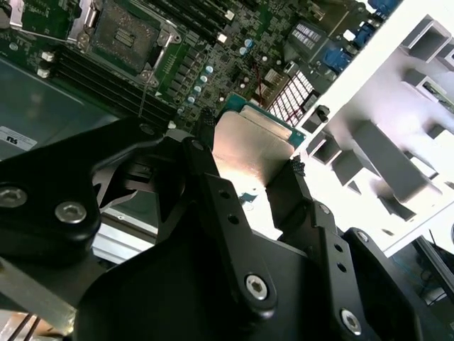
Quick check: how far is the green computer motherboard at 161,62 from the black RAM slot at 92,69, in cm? 7.8 cm
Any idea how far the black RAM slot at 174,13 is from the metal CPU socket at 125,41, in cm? 6.0 cm
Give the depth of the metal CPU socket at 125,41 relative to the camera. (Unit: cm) 29.7 cm
